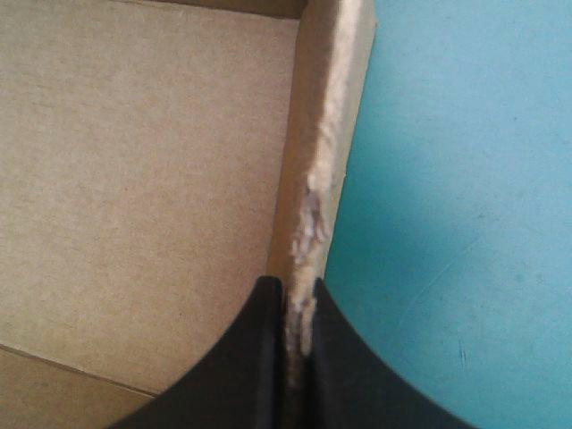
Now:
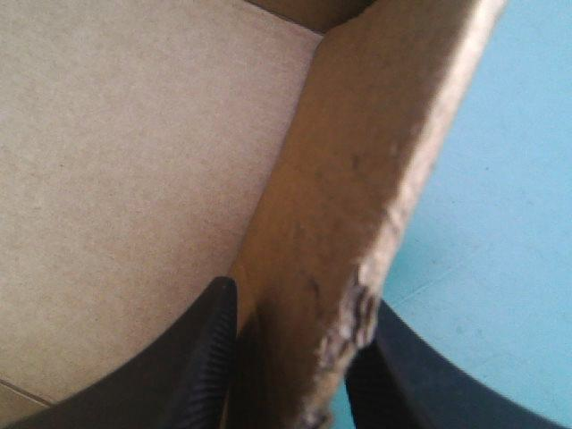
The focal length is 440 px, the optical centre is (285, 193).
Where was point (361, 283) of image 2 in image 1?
moved
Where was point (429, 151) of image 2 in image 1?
moved
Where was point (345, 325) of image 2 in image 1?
moved
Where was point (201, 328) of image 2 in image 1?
on the gripper
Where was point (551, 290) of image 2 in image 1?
out of view
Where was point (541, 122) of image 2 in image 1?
out of view
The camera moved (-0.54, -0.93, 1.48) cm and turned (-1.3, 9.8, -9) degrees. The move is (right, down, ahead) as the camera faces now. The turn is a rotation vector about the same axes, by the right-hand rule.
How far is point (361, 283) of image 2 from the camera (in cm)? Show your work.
Same point in image 1: it moved, so can't triangulate
Estimated depth: about 7.7 cm
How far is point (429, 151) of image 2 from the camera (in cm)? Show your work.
Same point in image 1: it moved, so can't triangulate
Estimated depth: about 7.5 cm
